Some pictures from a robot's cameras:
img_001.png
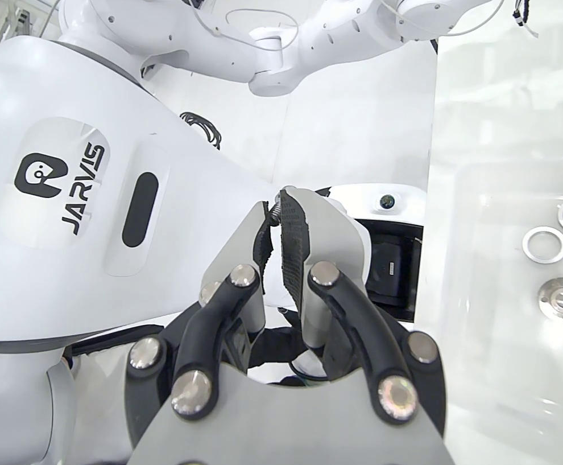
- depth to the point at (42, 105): 8 inches.
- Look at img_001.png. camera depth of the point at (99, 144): 9 inches.
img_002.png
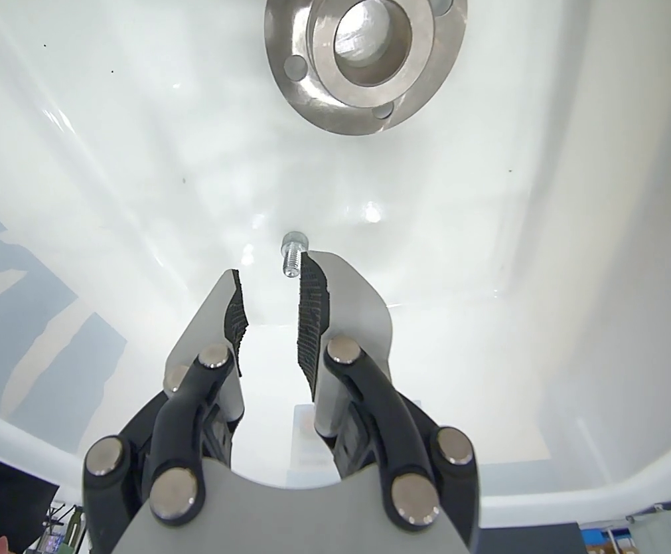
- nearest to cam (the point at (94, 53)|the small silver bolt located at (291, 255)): The point at (94, 53).
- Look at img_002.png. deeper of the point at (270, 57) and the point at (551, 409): The point at (551, 409).
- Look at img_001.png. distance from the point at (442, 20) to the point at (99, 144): 16 inches.
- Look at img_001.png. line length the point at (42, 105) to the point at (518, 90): 24 inches.
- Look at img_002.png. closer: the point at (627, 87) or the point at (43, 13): The point at (43, 13).
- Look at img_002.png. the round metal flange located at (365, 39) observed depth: 4 inches.
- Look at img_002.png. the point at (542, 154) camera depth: 5 inches.
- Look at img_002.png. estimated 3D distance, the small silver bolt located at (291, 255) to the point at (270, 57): 3 inches.
